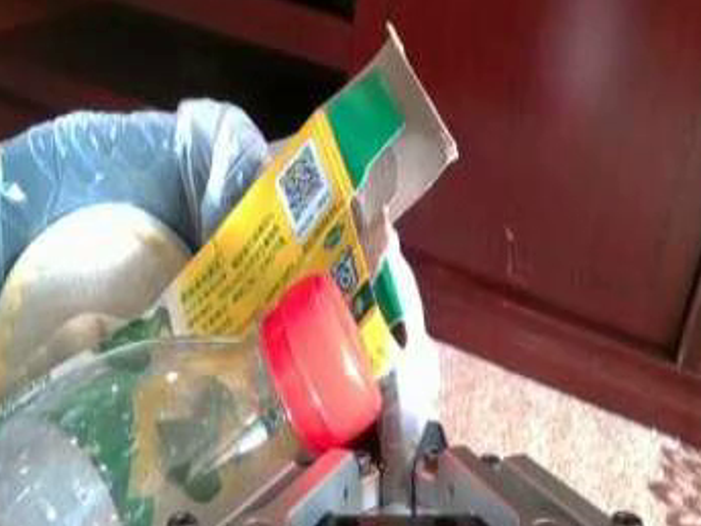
In this image, the spot at (261, 98) is behind the spot at (60, 506) by roughly 838 mm.
The distance between the camera and the green-and-yellow carton seen at (302, 204) comes out to 214 mm.
Measured in 3D, the distance from the spot at (60, 506) to the green-and-yellow carton seen at (302, 204) is 99 mm.
From the look of it, the spot at (54, 37) is 1147 mm from the camera.
The depth of the spot at (384, 139) is 200 mm.
The spot at (94, 249) lies at roughly 263 mm from the camera.
In camera coordinates, the spot at (467, 520) has a depth of 136 mm.
